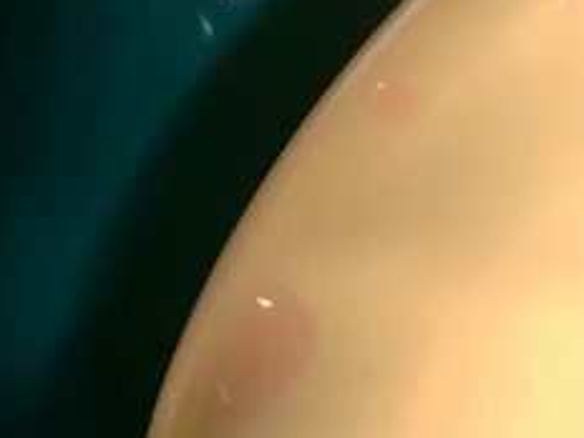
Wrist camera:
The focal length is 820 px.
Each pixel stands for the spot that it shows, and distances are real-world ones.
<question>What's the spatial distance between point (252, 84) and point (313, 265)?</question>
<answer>It comes to 0.8 inches.</answer>
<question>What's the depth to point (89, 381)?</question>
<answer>Looks like 3.7 inches.</answer>
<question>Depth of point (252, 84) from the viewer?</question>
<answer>3.5 inches from the camera.</answer>
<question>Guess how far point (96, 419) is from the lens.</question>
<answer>The camera is 3.8 inches from point (96, 419).</answer>
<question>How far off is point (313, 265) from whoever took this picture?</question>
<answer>That's 3.7 inches.</answer>
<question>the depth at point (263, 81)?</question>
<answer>Around 3.5 inches.</answer>
